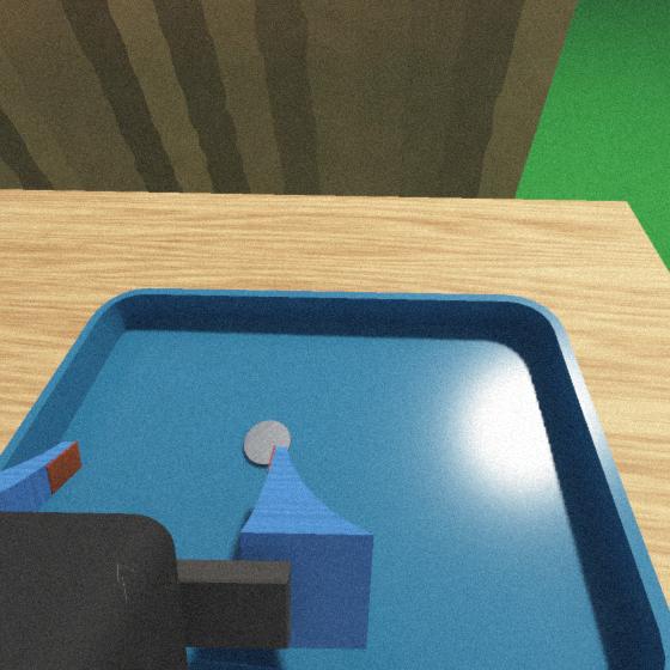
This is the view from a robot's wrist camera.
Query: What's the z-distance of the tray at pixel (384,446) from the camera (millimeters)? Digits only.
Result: 175
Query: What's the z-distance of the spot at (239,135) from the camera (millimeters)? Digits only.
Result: 589
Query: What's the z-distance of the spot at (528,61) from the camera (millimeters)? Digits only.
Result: 471
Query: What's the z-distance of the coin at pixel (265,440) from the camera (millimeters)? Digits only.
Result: 179
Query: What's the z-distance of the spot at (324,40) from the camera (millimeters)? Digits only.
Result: 482
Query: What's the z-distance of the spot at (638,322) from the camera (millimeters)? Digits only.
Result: 215
